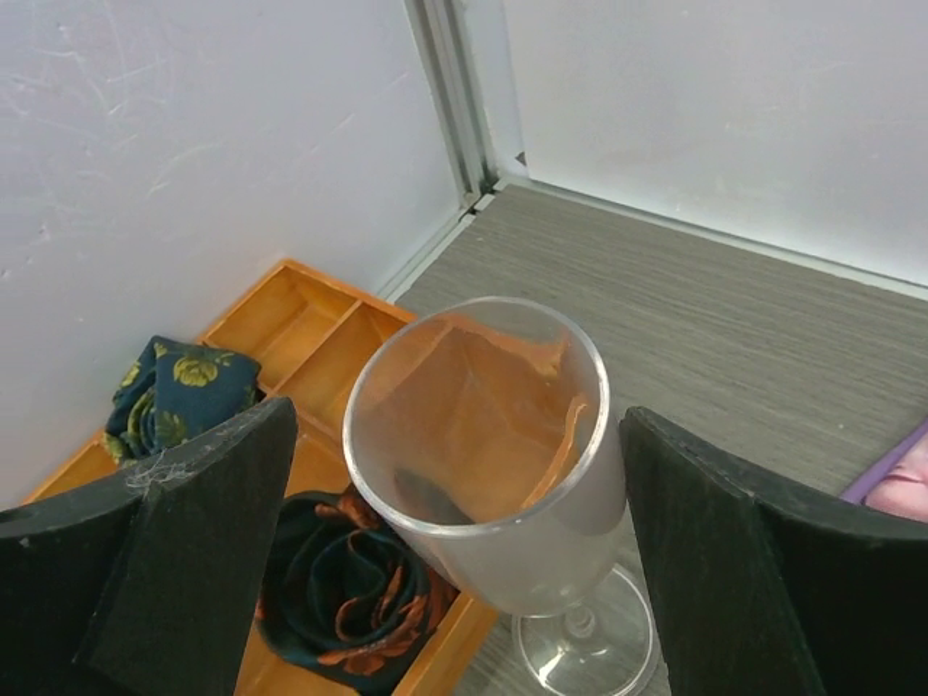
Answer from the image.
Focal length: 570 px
How far does the arm still need to advance before the fingertips are even with the dark cloth at (181, 390)? I need it in centimeters. Round it. Write numbers in words. Answer: ten centimetres
whats the distance gripper tips -> the orange tray at (311, 326)
I need it in centimeters. Round it. Write numbers in words. Answer: thirty-one centimetres
In the left-right direction, how far is the dark cloth at (181, 390) from the fingers? I need it in centimeters. Round it. Write numbers in words. Answer: fifteen centimetres left
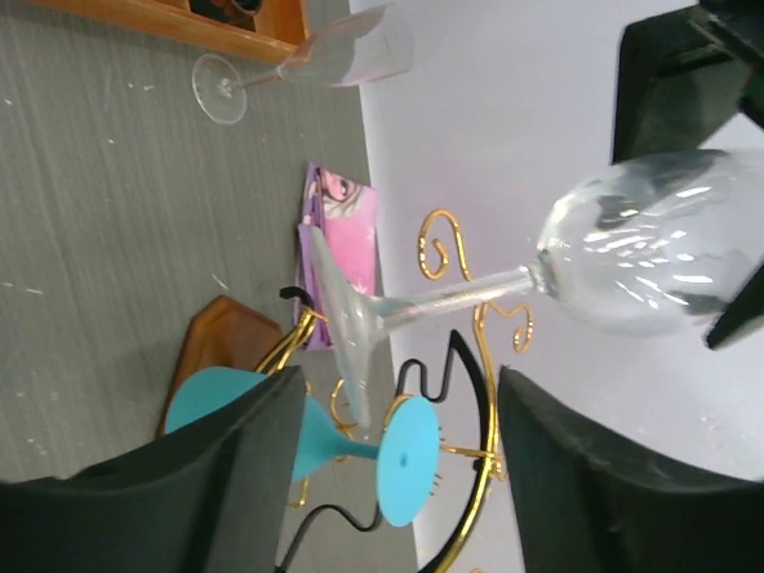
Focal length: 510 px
How far does the arm still need to advance before the fingertips are even with the stem at (462, 296)? I need it in centimeters. Round it. Write numbers in words. Answer: four centimetres
whats the distance gripper tips -> the rack at (185, 29)
I need it in centimeters. Round it. Write numbers in words. Answer: forty-four centimetres
In the left-right direction, how far is the stem at (462, 296) from the fingers? I need it in centimeters. Round it. Write numbers in words. Answer: two centimetres right
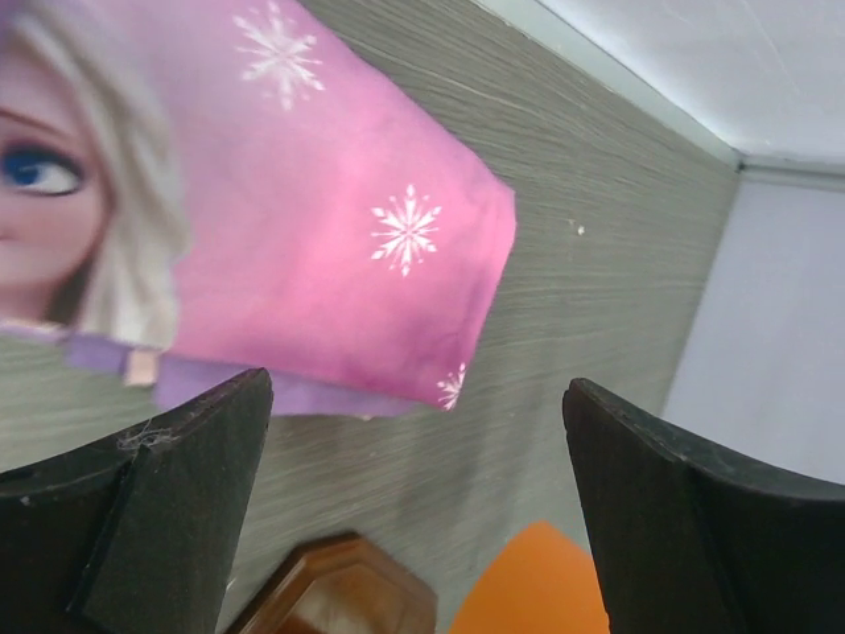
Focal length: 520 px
How far does the arm still need to advance before the fingertips are even with the purple cloth at (182, 377)? I need it in centimeters. Round it. Write numbers in words. Answer: three centimetres
In the left-right direction, how far is the purple cloth at (182, 377) from the fingers? I need it in centimeters. Round it. Write numbers in words. Answer: nine centimetres left
